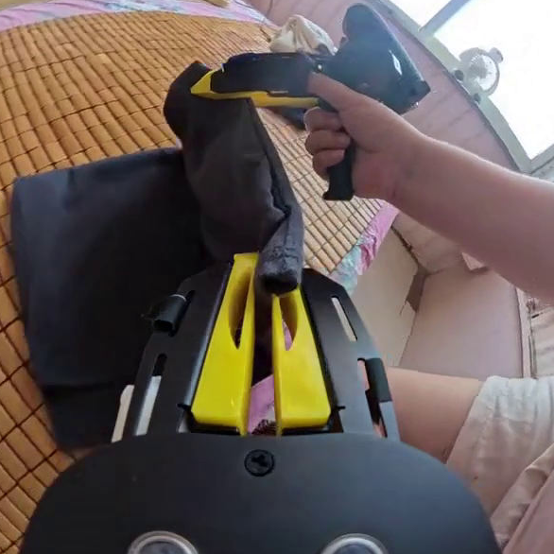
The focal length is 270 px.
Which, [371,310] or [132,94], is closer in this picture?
[132,94]

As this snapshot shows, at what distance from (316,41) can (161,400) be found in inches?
33.61

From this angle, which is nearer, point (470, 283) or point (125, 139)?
point (125, 139)

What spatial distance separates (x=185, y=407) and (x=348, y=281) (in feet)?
1.516

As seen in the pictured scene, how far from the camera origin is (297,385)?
71mm

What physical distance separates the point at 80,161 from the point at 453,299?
1.805 metres

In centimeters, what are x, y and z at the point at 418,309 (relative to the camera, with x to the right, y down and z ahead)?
(94.7, 23.2, 164.8)

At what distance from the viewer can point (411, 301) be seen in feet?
5.409

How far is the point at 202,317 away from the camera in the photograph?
0.086 metres

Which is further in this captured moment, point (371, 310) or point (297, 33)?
point (371, 310)

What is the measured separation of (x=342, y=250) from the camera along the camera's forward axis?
0.506 meters

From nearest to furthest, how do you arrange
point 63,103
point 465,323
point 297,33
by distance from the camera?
point 63,103, point 297,33, point 465,323

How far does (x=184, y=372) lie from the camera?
0.070 m

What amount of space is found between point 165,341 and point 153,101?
0.493 meters

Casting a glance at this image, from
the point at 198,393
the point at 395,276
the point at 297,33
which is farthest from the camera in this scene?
the point at 395,276

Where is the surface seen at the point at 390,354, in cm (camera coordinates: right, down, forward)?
(62.2, 43.4, 136.1)

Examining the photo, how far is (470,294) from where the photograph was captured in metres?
1.338

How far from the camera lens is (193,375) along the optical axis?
7.0cm

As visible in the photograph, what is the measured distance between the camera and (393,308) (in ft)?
4.965

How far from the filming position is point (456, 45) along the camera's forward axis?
3.022 feet

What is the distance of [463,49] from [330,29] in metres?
0.825

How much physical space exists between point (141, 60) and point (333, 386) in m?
0.672

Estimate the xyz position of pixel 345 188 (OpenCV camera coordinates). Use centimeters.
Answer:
(6.2, -7.8, 22.4)
